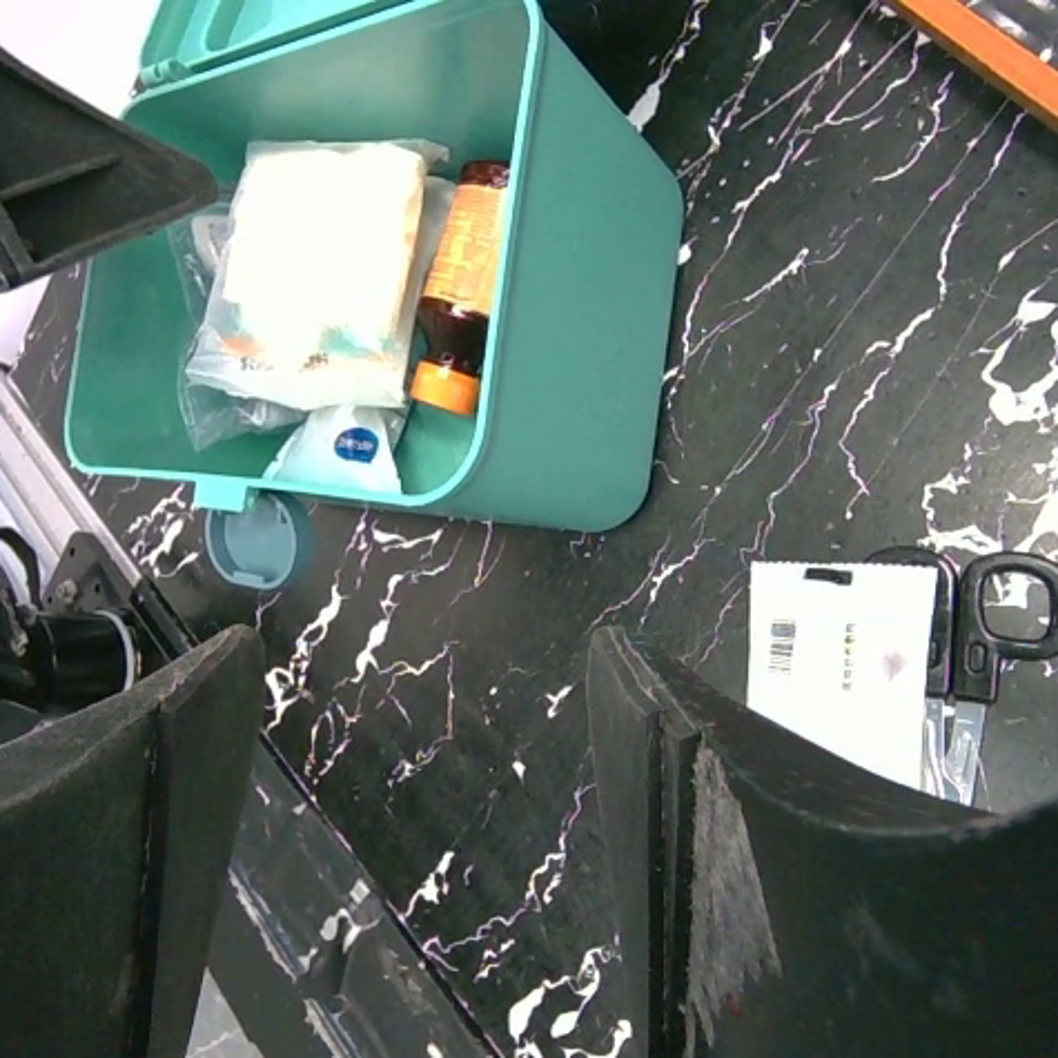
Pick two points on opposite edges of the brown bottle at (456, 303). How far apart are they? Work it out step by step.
True size ≈ 9.9 cm
Opposite edges: (440, 407), (478, 161)
Size in pixels = √((478 - 440)² + (407 - 161)²) = 249 px
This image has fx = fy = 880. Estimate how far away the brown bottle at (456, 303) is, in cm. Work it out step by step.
Distance from the camera = focal length · true size / size in pixels = 880 · 9.9 / 249 = 35.0 cm
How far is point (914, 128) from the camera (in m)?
0.298
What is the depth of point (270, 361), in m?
0.367
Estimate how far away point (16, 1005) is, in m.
0.066
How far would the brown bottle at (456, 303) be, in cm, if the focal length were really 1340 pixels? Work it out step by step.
Distance from the camera = focal length · true size / size in pixels = 1340 · 9.9 / 249 = 53.3 cm
